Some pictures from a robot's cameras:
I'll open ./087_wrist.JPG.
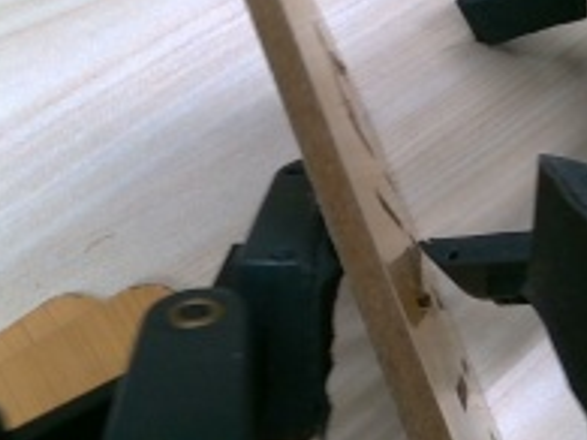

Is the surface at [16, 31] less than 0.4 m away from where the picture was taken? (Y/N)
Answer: Y
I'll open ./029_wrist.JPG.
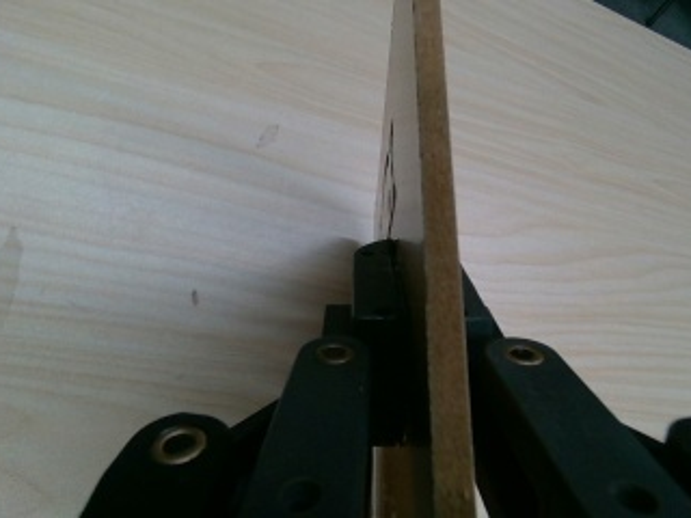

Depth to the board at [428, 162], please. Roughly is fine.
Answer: Roughly 0.07 m
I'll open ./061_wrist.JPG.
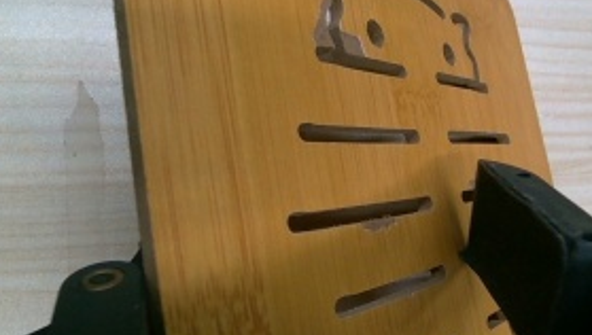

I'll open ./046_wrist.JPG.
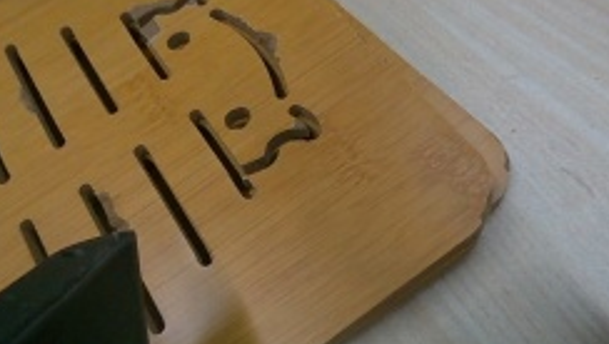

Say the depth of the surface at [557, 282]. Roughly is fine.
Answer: Roughly 0.11 m
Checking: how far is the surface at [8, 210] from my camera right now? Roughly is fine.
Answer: Roughly 0.13 m
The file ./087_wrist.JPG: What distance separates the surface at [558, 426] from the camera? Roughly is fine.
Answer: Roughly 0.19 m
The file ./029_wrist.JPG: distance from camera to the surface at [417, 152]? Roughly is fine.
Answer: Roughly 0.07 m
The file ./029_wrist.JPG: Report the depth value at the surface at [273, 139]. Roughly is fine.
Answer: Roughly 0.21 m
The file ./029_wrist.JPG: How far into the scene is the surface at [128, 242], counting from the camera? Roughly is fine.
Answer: Roughly 0.17 m
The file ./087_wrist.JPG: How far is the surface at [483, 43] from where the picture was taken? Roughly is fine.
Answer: Roughly 0.23 m
